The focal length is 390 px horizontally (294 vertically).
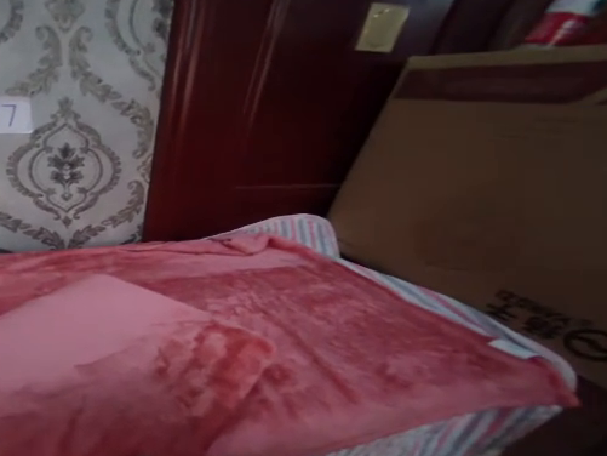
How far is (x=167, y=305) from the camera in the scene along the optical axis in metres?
0.508

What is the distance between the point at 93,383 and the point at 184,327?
158 mm

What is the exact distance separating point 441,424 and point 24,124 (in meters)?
0.951

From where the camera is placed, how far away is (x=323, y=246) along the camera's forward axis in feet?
3.580

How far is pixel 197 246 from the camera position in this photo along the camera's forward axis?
2.756ft

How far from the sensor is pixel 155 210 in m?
0.844

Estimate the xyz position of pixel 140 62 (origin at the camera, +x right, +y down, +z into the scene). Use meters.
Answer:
(-0.259, -0.373, 0.663)

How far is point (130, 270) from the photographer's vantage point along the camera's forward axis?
683 millimetres

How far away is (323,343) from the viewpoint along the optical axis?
2.066 ft

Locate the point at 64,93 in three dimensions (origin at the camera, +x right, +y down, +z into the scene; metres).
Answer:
(-0.373, -0.310, 0.601)

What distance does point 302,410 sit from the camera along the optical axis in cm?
47.0

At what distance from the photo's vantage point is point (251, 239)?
0.932 meters

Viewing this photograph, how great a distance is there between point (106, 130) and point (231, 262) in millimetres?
419

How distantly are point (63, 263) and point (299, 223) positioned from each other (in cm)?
62.5

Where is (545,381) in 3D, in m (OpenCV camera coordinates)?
(0.308, 0.288, 0.733)

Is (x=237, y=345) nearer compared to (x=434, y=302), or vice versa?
(x=237, y=345)

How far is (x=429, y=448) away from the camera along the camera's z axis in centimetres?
78.2

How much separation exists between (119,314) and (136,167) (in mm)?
441

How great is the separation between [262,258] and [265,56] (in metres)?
0.487
